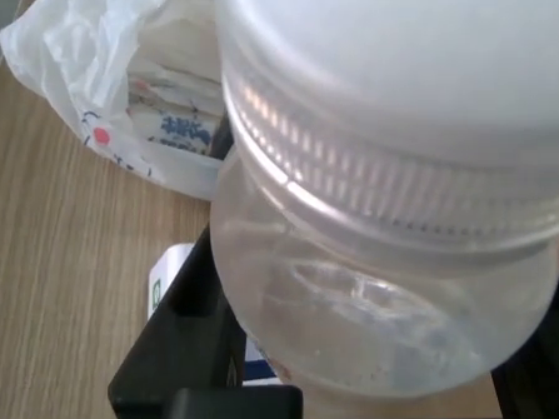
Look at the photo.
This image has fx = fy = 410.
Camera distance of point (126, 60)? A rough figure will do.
25cm
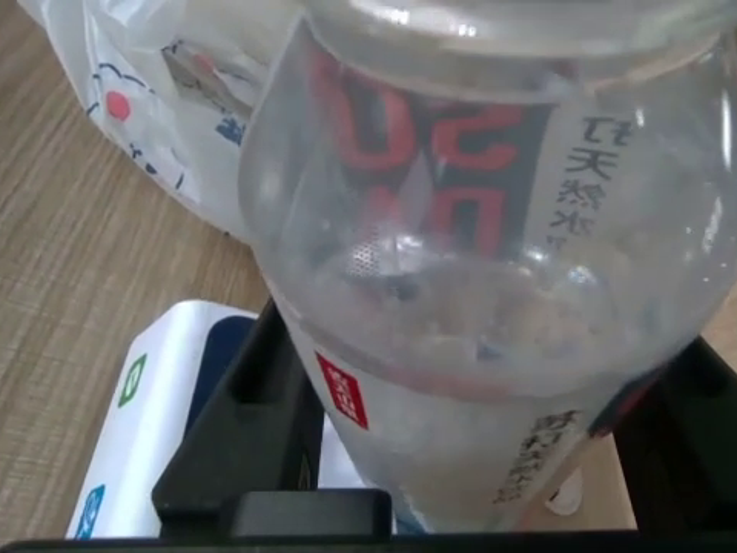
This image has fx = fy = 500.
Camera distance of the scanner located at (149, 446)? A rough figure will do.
16cm
